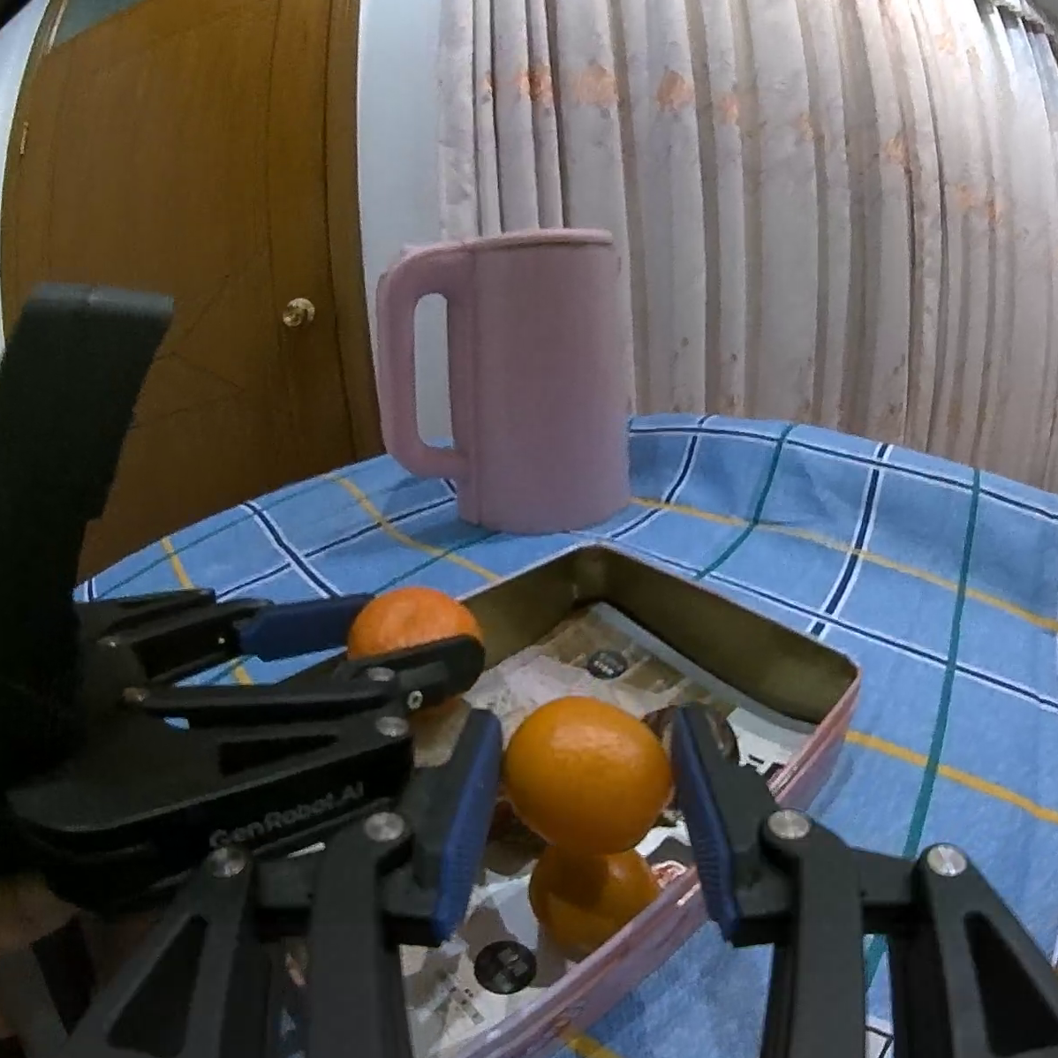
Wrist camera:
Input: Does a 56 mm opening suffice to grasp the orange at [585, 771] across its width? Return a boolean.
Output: true
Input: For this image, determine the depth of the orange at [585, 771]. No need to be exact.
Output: About 107 mm.
